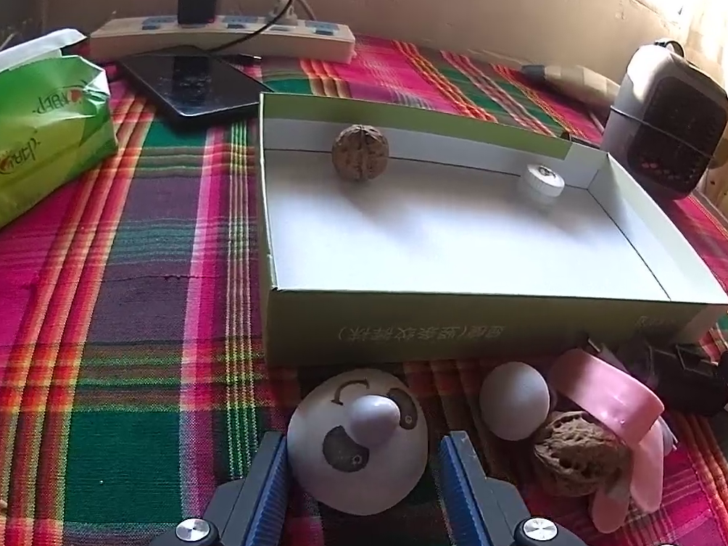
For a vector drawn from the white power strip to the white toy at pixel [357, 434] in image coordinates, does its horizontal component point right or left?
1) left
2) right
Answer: 2
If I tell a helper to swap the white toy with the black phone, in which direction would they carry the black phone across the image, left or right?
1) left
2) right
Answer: 2
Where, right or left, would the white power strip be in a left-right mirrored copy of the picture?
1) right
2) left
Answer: 1
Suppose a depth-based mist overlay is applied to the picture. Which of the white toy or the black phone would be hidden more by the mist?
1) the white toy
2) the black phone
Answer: 2
